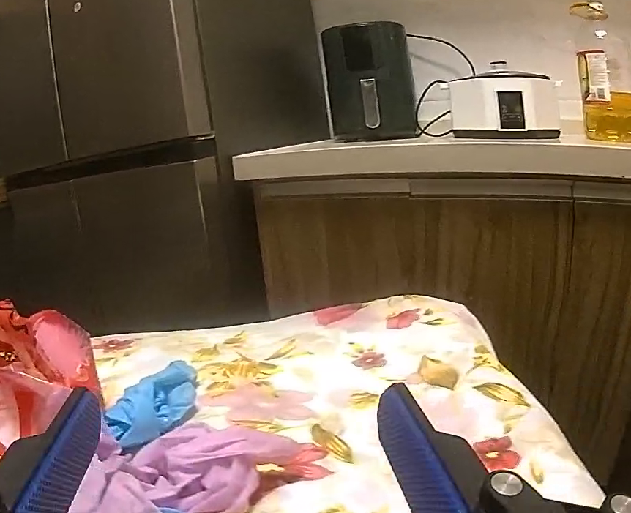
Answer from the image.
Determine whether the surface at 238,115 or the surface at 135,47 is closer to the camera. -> surface at 135,47
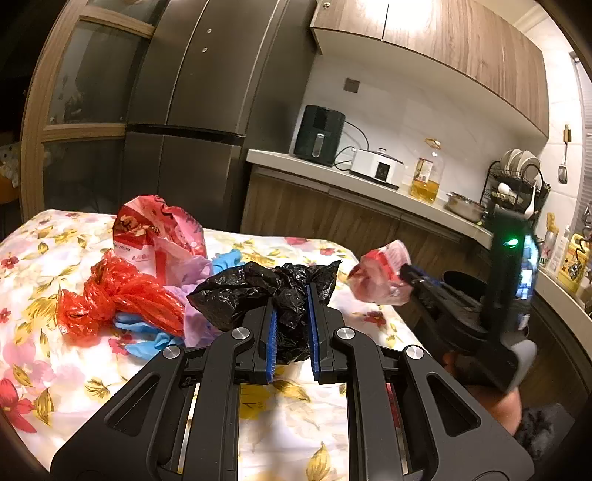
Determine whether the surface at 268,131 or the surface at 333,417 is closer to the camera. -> surface at 333,417
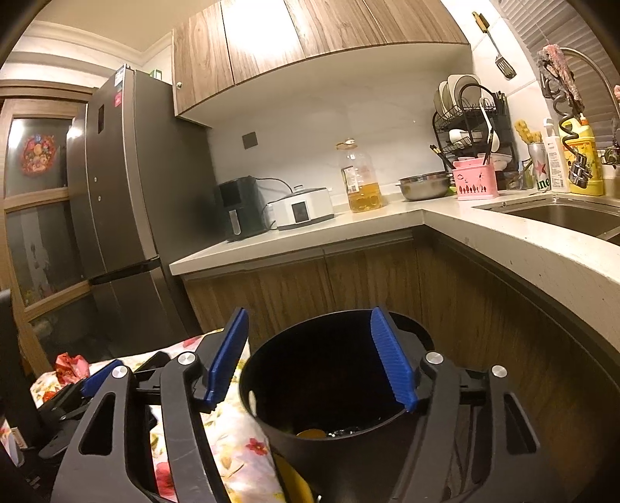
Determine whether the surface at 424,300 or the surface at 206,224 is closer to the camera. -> surface at 424,300
